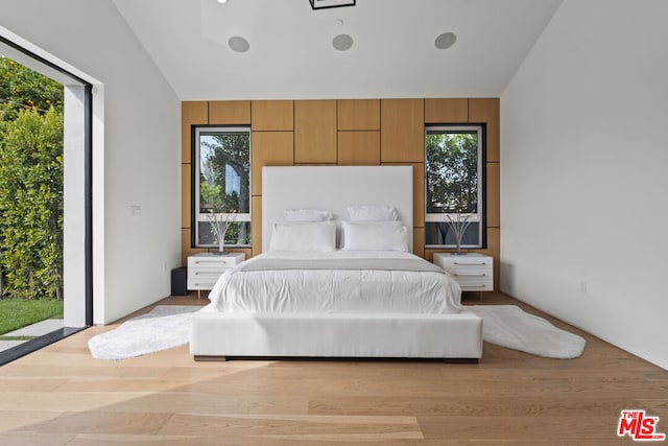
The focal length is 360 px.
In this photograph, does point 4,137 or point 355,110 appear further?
point 355,110

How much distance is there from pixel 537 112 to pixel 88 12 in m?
4.24

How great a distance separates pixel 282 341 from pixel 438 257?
2.47 metres

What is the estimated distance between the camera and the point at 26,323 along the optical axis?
330 centimetres

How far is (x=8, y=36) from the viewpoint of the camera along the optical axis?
2.38 metres

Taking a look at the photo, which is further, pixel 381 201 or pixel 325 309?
pixel 381 201

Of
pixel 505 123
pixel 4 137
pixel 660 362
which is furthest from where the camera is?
pixel 505 123

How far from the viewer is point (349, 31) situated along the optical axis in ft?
12.3

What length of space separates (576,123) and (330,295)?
2.61m

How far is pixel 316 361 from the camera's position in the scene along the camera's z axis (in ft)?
8.05

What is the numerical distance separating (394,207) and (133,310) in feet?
9.97

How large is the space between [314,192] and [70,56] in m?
2.62

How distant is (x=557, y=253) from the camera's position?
3439mm

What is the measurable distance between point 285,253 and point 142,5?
2694 millimetres

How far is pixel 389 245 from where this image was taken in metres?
3.91

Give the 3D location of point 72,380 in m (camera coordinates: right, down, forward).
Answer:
(-1.54, 0.93, 2.14)

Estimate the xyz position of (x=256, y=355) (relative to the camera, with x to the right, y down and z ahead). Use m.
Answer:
(-0.52, 0.89, 2.44)

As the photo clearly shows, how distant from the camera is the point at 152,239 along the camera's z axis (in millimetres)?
4000

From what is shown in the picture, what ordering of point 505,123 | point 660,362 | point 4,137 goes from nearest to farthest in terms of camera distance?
1. point 660,362
2. point 4,137
3. point 505,123

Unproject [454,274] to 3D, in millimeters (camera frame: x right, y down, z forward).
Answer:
(1359, 577, 4109)

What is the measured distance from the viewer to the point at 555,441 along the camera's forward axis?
156 cm

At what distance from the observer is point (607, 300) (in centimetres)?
279
